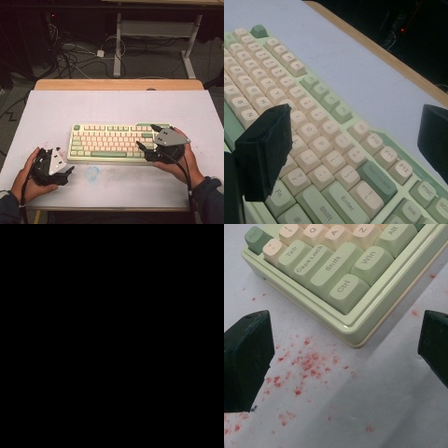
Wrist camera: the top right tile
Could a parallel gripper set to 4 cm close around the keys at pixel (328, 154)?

yes

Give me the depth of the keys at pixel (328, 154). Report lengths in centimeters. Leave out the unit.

18

